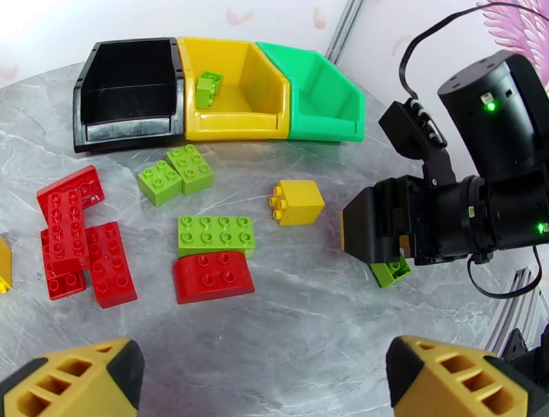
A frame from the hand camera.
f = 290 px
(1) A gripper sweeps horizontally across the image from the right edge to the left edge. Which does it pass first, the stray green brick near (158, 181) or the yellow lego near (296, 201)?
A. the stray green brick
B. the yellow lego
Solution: B. the yellow lego
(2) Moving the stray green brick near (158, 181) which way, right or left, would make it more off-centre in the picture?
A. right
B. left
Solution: B. left
